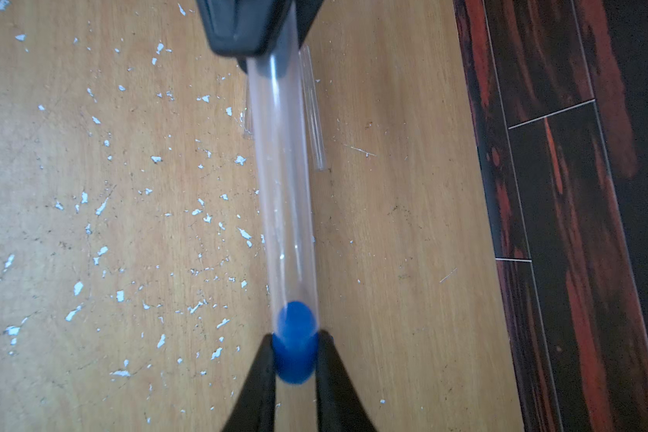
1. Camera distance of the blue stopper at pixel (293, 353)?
~83 millimetres.
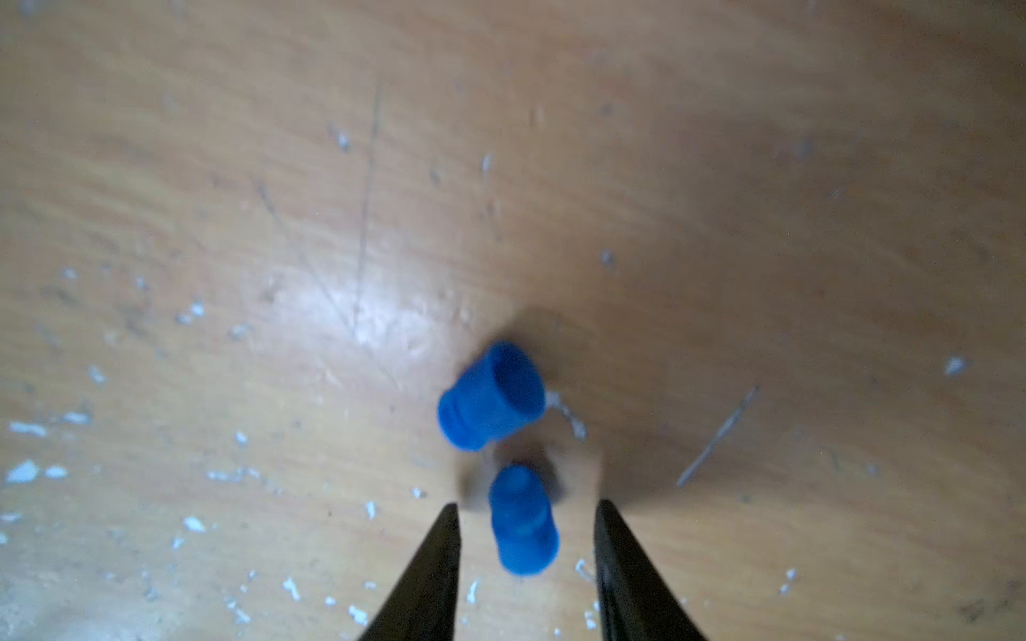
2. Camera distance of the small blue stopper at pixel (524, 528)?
~80 millimetres.
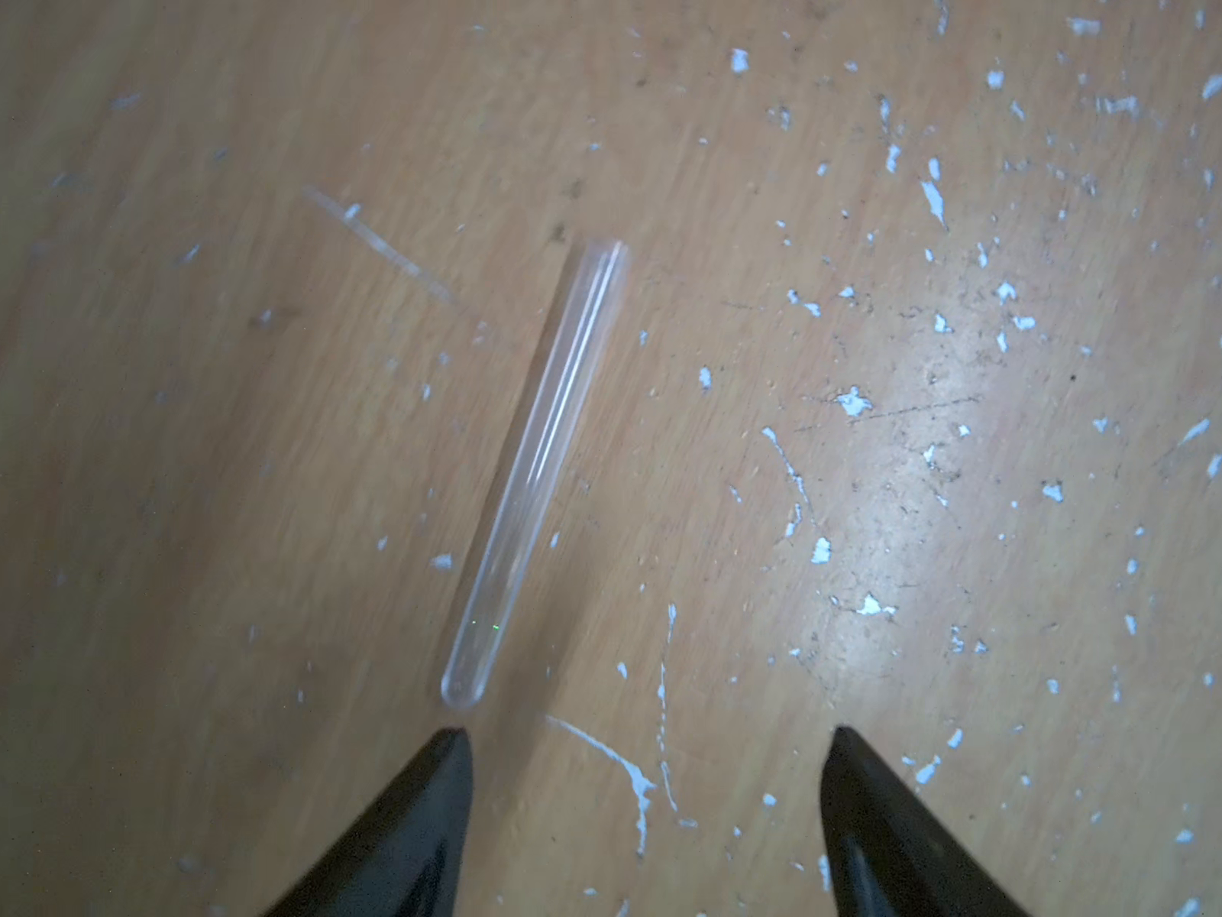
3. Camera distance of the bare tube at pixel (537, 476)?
~175 millimetres.
